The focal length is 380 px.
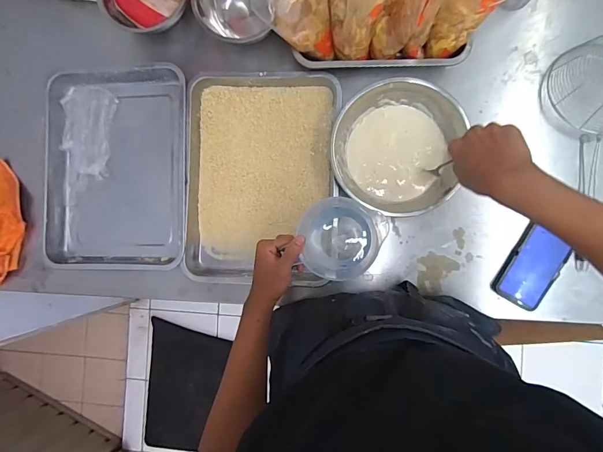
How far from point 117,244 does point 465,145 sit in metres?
0.680

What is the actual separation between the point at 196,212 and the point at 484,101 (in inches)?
23.58

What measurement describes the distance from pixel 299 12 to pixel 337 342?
20.80 inches

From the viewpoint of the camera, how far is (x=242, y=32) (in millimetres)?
775

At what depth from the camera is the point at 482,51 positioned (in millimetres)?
722

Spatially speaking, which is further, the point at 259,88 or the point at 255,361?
the point at 259,88

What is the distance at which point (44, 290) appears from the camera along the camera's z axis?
2.634 ft

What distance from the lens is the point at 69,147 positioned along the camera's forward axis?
754 millimetres

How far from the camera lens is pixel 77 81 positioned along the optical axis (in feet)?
2.501

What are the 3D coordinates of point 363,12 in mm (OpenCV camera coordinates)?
(102, -350, 618)

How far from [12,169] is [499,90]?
992 mm

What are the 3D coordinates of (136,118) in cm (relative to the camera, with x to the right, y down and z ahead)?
(-33.4, -21.8, 76.5)

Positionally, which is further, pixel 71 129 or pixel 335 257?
pixel 71 129

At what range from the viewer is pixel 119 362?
1.722 m

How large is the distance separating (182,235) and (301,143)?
28.2 cm

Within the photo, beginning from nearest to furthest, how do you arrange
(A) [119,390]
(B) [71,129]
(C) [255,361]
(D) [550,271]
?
(C) [255,361]
(D) [550,271]
(B) [71,129]
(A) [119,390]

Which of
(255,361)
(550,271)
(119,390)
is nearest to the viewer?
(255,361)

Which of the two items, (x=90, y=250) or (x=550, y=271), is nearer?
(x=550, y=271)

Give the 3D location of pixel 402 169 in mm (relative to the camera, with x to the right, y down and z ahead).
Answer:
(189, -106, 704)

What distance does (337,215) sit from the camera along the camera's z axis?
663 mm

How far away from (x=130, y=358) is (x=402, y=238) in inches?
56.62

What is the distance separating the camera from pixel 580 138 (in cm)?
68.0

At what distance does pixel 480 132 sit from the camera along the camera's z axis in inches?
18.39
